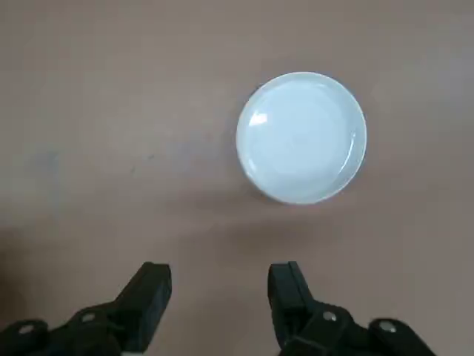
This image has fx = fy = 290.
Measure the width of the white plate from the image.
18.6 cm.
